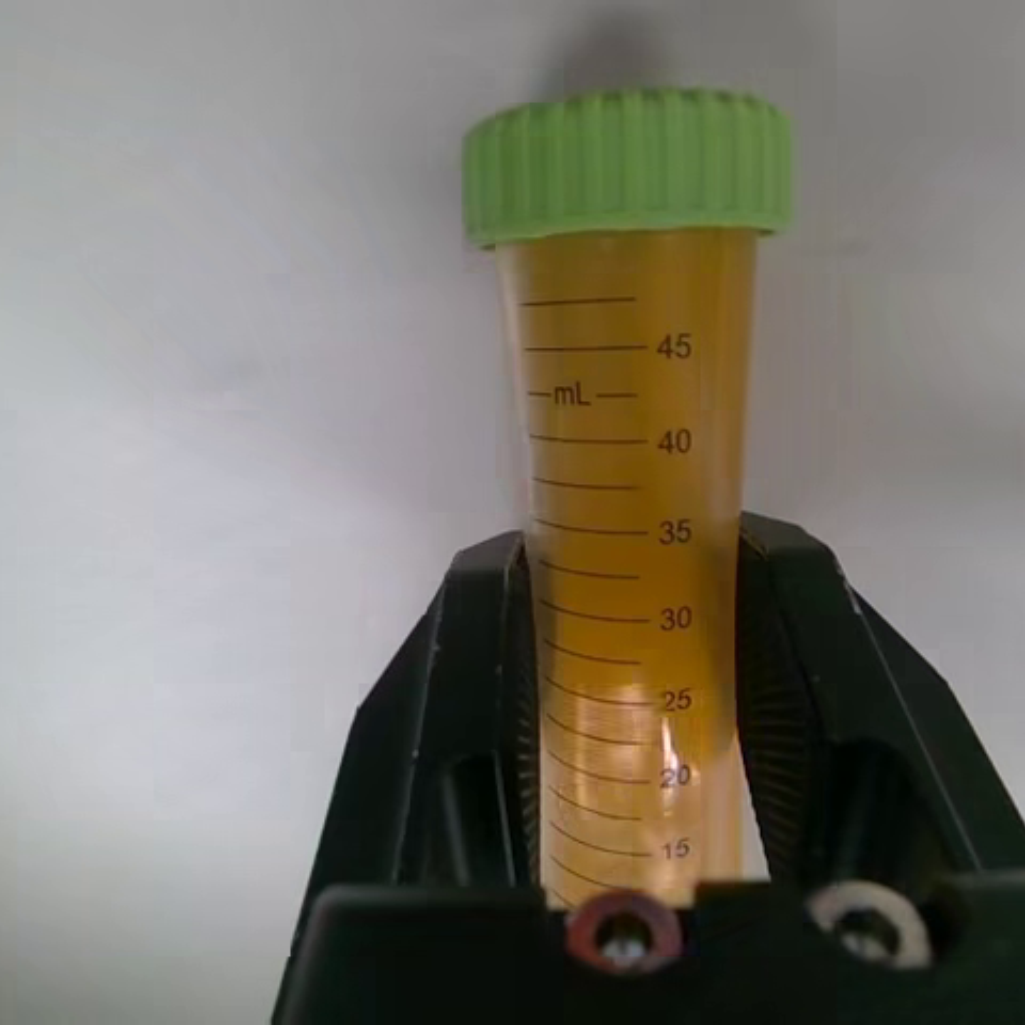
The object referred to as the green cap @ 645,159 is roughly 3.0 centimetres long.
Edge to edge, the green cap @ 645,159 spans 1.1 centimetres.
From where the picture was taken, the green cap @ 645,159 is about 7.1 centimetres away.
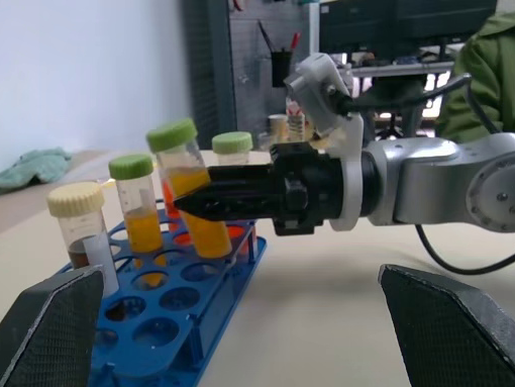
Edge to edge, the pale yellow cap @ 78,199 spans 3.4 centimetres.
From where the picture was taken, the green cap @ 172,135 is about 34.5 centimetres away.
